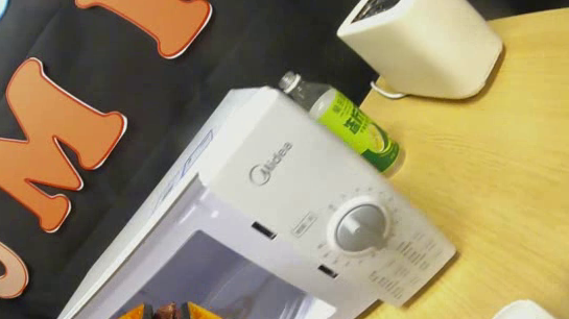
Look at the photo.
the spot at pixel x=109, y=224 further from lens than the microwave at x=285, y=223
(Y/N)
Y

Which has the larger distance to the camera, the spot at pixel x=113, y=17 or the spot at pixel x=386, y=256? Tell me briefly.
Looks like the spot at pixel x=113, y=17.

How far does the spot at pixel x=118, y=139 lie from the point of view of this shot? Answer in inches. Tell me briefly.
That's 24.5 in.

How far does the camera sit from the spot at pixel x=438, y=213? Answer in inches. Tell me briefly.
The spot at pixel x=438, y=213 sits about 13.6 in away.

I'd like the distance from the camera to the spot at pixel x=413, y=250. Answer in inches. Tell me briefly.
It's about 9.3 in away.

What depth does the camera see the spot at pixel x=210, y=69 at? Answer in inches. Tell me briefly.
Depth: 25.4 in.

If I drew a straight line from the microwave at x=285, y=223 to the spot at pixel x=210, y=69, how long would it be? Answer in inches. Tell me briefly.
I get 20.8 in.

